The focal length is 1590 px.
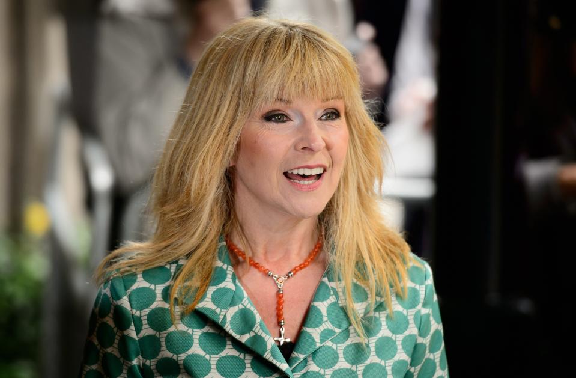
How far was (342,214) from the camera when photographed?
3.41 metres

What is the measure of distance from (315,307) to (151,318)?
0.34 meters

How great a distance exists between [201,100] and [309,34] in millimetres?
261

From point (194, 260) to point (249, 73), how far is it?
436 mm

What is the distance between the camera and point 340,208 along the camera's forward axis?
135 inches

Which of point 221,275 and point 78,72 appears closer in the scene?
point 221,275

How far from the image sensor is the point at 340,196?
345 cm

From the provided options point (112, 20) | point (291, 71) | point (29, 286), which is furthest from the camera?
point (29, 286)

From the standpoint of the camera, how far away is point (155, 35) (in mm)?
7074

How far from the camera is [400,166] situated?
6695mm

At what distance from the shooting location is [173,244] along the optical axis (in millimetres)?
3336

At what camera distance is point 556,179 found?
5.80 metres

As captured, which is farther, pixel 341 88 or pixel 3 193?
pixel 3 193

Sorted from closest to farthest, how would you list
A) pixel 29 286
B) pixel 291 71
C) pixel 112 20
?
pixel 291 71 < pixel 112 20 < pixel 29 286

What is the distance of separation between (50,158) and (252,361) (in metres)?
4.52

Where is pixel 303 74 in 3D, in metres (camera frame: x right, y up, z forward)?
(0.03, 0.22, 3.05)

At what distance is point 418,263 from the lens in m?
3.51

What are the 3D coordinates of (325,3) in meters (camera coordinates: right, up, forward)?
(0.16, 0.77, 6.63)

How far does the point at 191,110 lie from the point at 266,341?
1.66ft

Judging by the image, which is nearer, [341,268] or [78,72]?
[341,268]

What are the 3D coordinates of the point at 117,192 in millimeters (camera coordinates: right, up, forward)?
(-759, -16, 7078)

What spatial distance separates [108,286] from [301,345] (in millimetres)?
422

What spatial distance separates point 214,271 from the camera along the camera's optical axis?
129 inches
